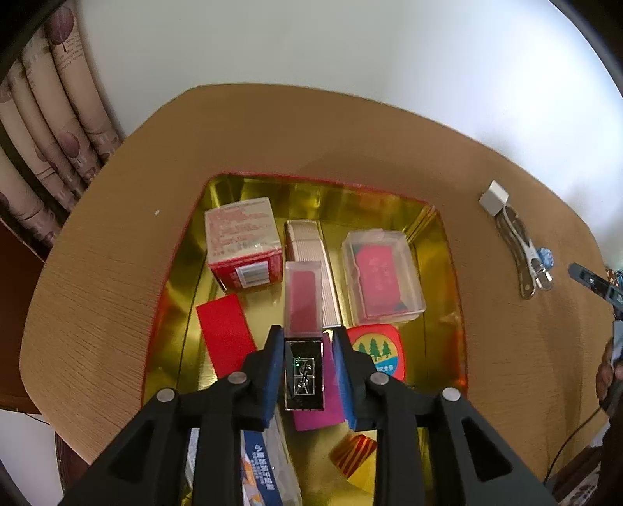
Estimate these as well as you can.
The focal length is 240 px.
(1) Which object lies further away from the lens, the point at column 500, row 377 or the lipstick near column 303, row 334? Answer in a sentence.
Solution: Between the point at column 500, row 377 and the lipstick near column 303, row 334, the more distant from the lens is the point at column 500, row 377.
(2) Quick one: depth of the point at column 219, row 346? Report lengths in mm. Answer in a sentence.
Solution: From the viewpoint of this photo, the point at column 219, row 346 is 135 mm away.
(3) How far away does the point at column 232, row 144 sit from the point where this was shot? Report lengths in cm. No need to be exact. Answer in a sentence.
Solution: In this image, the depth of the point at column 232, row 144 is roughly 25 cm.
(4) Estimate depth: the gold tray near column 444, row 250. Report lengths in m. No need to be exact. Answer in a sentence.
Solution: Along the camera's viewing axis, the gold tray near column 444, row 250 is 0.15 m out.
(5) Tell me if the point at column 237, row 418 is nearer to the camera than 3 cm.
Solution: Nope
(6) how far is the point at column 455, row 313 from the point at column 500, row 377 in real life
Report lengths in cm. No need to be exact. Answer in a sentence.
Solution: The distance of the point at column 500, row 377 from the point at column 455, row 313 is about 11 cm.
